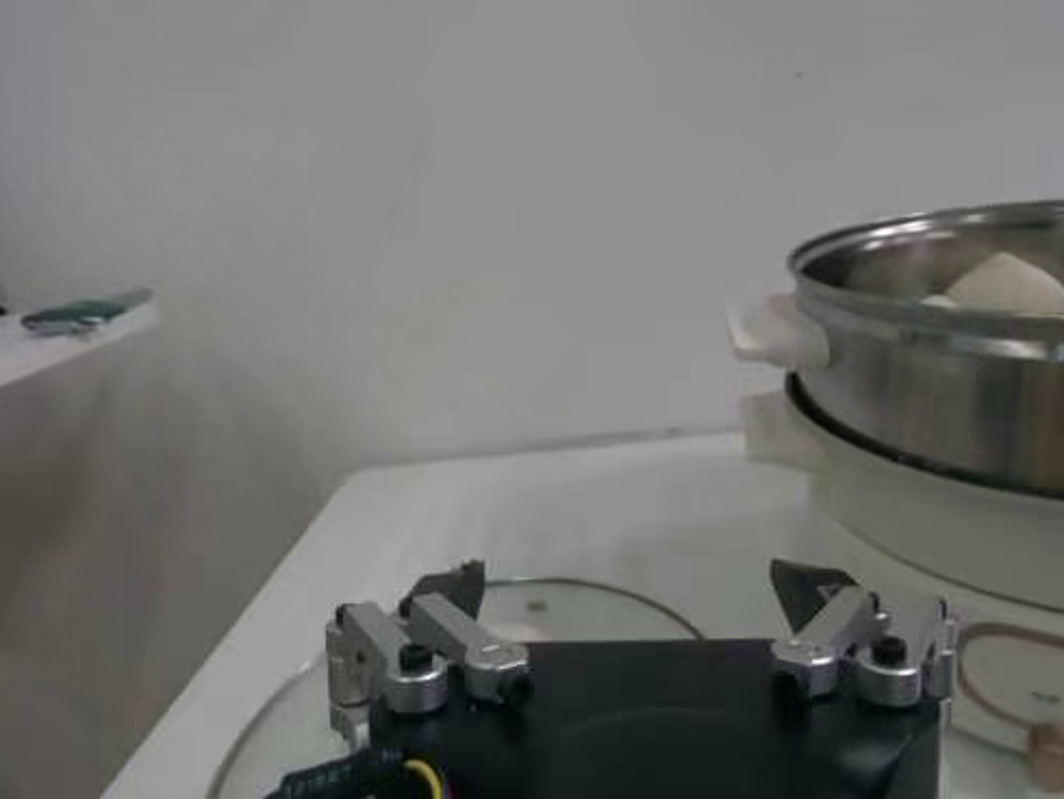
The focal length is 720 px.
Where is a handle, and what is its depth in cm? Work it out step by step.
Pixel: (776, 337)
Edges: (733, 342), (820, 328)
Apparent span = √((820 − 733)² + (342 − 328)²) = 88 px
Actual span ≈ 4.3 cm
Distance = focal length × actual span / apparent span = 720 × 4.3 / 88 = 35.2 cm
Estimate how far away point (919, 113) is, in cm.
61.4
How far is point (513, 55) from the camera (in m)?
0.608
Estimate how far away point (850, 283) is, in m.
0.444
